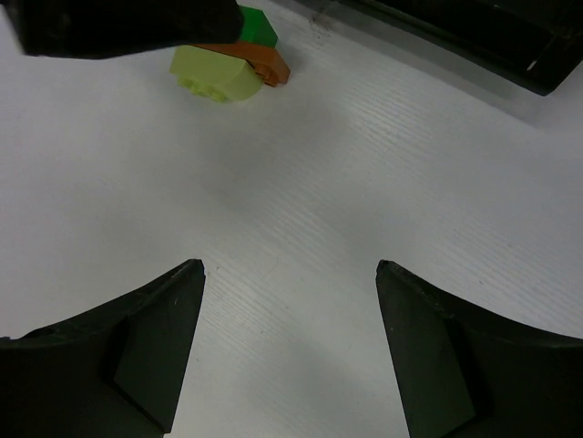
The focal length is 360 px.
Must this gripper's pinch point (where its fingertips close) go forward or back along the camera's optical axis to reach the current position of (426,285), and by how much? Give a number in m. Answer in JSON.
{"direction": "back", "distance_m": 0.037}

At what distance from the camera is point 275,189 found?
0.760 feet

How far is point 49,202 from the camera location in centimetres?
28.0

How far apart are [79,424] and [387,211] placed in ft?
0.60

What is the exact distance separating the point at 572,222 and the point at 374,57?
0.14m

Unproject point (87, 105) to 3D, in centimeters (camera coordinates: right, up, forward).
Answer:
(-15.3, 8.5, 27.1)

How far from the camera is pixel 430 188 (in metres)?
0.21

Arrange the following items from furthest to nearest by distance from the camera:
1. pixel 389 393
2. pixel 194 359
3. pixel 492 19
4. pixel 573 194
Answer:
pixel 194 359, pixel 389 393, pixel 573 194, pixel 492 19

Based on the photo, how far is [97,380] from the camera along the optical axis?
7.1 centimetres

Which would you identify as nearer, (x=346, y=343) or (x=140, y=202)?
(x=346, y=343)

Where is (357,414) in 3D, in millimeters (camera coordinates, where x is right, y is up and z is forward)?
(42, -120, 217)

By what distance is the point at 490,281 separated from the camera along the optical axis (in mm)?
199

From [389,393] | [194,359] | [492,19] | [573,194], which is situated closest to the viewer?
[492,19]

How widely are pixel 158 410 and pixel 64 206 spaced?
0.23m

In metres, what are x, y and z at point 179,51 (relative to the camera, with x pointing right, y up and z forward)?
(-0.065, 0.100, 0.215)

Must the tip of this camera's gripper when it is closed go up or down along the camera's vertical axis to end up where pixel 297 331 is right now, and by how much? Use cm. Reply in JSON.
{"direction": "down", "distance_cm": 5.1}

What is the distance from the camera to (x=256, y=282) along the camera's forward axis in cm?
23.5

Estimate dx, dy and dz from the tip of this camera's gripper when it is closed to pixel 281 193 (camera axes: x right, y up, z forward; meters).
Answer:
(-0.004, 0.036, 0.082)

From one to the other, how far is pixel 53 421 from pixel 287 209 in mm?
178

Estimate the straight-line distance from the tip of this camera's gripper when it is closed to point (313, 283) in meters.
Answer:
0.08

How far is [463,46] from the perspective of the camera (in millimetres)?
175

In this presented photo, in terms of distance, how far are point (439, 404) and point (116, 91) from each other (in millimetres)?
279

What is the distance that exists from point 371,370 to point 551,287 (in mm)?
109

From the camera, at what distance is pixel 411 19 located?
0.18 meters

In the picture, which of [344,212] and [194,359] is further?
[194,359]

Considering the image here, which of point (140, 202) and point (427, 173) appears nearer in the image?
point (427, 173)

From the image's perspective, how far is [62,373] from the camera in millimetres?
60
